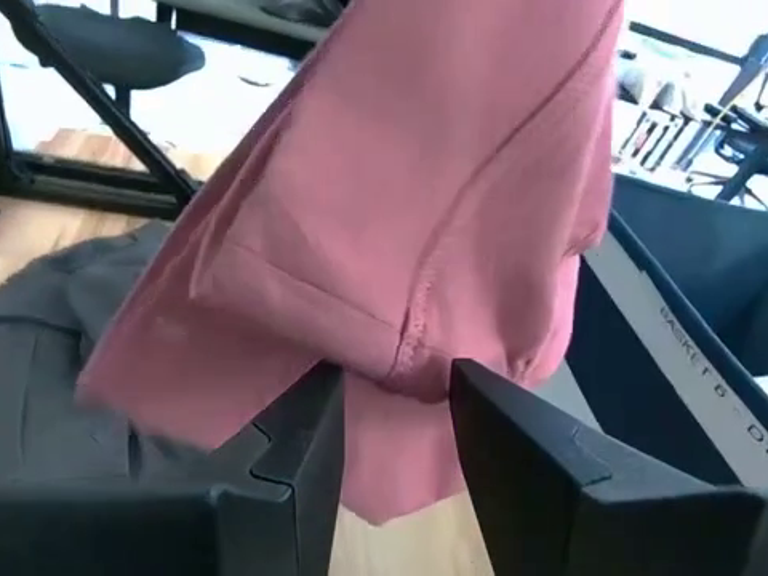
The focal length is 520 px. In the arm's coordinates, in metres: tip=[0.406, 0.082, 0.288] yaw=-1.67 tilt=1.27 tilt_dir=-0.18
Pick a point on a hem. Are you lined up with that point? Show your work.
Hem: at (388, 356)
Going straight down, the gripper lands at: (401, 377)
Gap right in the picture ≈ -0.005 m
Gap up in the picture ≈ 0.000 m
Picture right, in the arm's axes = (cos(yaw), sin(yaw)) = (cos(-1.67), sin(-1.67)) = (-0.099, -0.995)
Picture up, in the arm's axes = (-sin(yaw), cos(yaw)) = (0.995, -0.099)
Move = gap right × picture right + gap up × picture up = -0.005 × (-0.099, -0.995) + 0.000 × (0.995, -0.099) = (0.000, 0.005) m
Goal = tip + move = (0.406, 0.082) + (0.000, 0.005) = (0.406, 0.087) m
Distance to move = √(0.000² + 0.005²) = 0.005 m
Lined up (within 0.02 m)? 0.005 < 0.02, so yes
